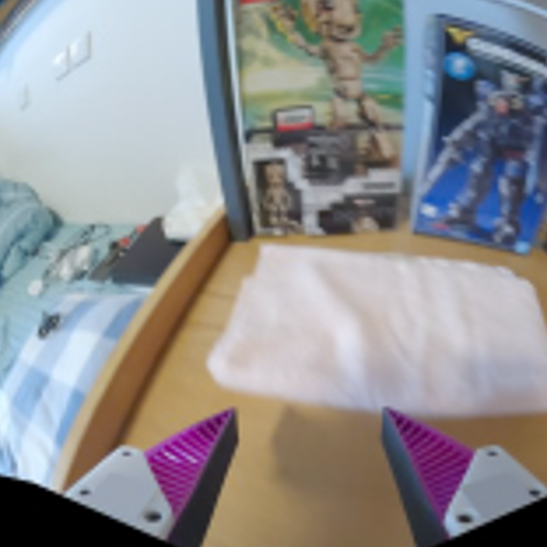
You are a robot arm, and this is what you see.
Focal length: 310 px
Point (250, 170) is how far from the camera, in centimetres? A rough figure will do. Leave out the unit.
37
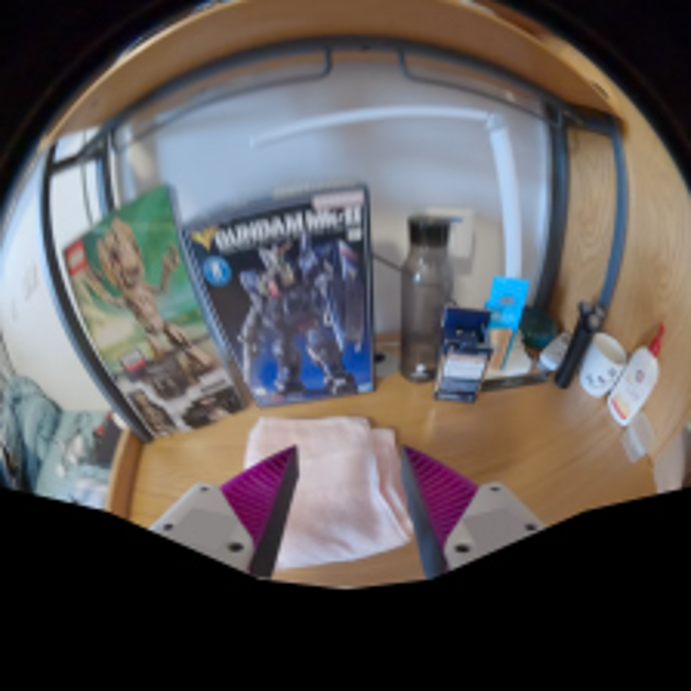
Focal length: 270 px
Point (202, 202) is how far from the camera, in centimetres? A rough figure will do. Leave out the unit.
36
